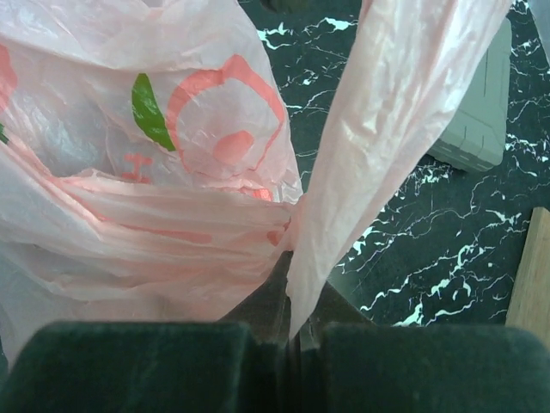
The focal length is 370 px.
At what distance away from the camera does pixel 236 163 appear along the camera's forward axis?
22.4 cm

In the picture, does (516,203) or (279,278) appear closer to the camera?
(279,278)

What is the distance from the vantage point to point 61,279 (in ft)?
0.617

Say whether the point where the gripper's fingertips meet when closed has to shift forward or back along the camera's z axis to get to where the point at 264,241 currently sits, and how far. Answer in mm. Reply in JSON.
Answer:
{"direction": "forward", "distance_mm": 24}

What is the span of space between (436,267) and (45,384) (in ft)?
1.348

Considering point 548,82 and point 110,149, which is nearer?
point 110,149

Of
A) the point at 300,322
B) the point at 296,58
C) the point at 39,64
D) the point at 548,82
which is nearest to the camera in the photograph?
the point at 300,322

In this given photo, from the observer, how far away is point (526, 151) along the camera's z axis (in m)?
0.476

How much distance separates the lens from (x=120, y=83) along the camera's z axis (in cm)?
19.8

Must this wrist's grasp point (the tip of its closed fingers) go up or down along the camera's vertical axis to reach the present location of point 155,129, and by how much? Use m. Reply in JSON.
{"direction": "up", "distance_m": 0.062}

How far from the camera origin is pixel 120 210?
175 millimetres

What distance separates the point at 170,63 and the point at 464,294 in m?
0.375

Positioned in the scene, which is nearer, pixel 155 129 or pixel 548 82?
pixel 155 129

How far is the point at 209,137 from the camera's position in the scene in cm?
21.2

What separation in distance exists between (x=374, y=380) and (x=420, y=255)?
385mm

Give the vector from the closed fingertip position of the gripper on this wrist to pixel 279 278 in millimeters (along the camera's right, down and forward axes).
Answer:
(-7, 1, -38)

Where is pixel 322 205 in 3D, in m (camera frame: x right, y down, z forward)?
(0.012, 0.000, 0.091)

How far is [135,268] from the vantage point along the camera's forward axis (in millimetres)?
177

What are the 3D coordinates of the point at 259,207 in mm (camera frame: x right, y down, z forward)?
(-7, 1, 174)

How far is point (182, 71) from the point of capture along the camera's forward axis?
0.651 ft

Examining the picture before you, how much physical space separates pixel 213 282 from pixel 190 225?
0.029m

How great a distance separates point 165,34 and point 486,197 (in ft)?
1.317

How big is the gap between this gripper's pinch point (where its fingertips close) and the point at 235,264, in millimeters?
37

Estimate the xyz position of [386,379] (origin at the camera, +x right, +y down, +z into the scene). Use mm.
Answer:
(9, 15, 31)

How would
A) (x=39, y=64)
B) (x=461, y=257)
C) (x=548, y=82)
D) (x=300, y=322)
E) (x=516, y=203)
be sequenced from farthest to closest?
(x=548, y=82) → (x=516, y=203) → (x=461, y=257) → (x=39, y=64) → (x=300, y=322)

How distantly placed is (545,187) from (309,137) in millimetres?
356

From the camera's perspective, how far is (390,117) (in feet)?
0.298
